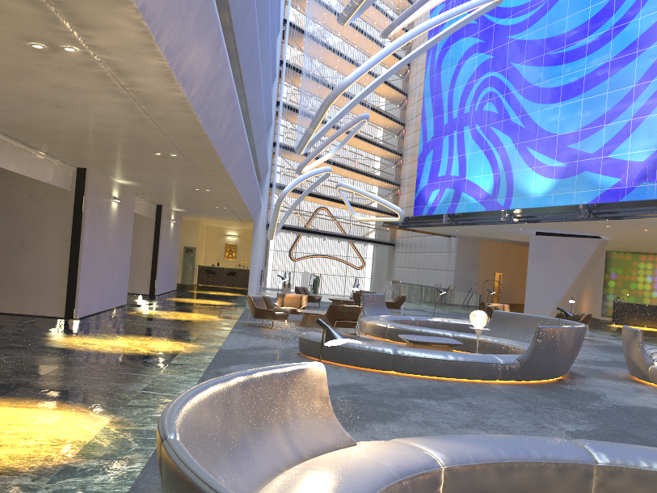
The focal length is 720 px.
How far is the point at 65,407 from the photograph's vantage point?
7.36 metres

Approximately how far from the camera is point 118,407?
7.57 meters

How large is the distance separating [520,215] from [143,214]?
1565 cm

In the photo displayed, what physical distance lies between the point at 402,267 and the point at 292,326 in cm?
4108

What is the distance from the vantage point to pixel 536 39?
33175 millimetres

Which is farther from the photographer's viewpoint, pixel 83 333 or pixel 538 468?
pixel 83 333

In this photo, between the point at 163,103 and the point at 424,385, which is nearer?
the point at 163,103

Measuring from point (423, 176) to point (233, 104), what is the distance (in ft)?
104

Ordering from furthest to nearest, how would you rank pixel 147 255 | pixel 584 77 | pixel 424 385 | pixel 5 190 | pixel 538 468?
pixel 584 77
pixel 147 255
pixel 5 190
pixel 424 385
pixel 538 468

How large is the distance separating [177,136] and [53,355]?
381 centimetres

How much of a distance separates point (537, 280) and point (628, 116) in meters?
9.74

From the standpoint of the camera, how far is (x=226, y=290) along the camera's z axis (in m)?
35.6

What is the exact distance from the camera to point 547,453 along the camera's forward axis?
5554mm

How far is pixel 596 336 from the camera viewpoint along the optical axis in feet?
81.1

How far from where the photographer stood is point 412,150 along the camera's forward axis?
5915 cm

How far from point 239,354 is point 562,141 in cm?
2258

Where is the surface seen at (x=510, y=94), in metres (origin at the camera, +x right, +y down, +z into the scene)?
(8.70, -7.25, 34.73)

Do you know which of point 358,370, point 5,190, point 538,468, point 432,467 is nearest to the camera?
point 432,467

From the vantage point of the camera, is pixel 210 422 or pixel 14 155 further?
pixel 14 155

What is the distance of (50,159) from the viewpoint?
1428 cm

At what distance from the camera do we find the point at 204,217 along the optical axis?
34.1 metres

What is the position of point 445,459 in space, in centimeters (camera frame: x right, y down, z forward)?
(84, 153, 515)

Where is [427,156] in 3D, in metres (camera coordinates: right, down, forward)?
(5.75, -5.21, 41.79)
